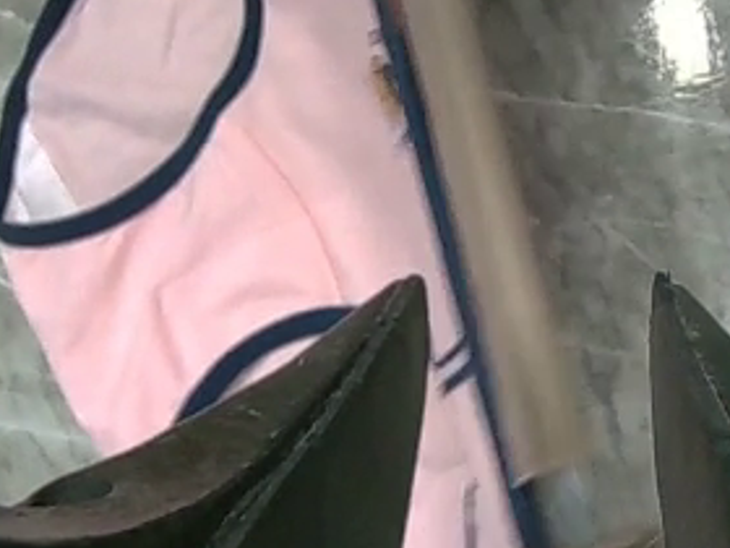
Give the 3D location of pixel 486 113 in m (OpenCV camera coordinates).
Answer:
(0.023, -0.031, 0.197)

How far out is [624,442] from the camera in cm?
31.1

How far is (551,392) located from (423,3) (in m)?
0.081

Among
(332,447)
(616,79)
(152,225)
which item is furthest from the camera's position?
(152,225)

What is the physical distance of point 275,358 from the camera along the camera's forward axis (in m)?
0.335

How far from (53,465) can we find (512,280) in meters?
0.213

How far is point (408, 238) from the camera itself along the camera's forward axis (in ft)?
1.065

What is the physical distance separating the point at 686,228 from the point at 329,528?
0.233 metres

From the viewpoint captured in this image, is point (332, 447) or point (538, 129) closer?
point (332, 447)

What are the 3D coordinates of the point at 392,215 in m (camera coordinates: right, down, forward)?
(0.009, -0.019, 0.326)

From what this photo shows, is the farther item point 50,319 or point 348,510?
point 50,319

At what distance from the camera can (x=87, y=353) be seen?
0.347 m

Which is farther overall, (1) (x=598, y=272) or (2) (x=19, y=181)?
(2) (x=19, y=181)

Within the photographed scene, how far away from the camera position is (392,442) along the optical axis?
5.02 inches

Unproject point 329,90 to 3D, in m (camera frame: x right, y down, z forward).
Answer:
(-0.011, -0.058, 0.330)

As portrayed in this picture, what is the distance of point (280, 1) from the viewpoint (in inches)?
13.12

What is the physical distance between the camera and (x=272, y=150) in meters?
0.333

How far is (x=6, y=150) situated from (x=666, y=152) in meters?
0.212

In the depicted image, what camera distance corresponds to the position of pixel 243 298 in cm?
33.5

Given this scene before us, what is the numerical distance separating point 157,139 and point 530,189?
4.71 inches

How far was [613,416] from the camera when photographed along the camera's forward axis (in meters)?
0.312

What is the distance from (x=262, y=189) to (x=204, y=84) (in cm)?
3.9

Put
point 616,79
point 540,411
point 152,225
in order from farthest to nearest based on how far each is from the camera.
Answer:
point 152,225
point 616,79
point 540,411
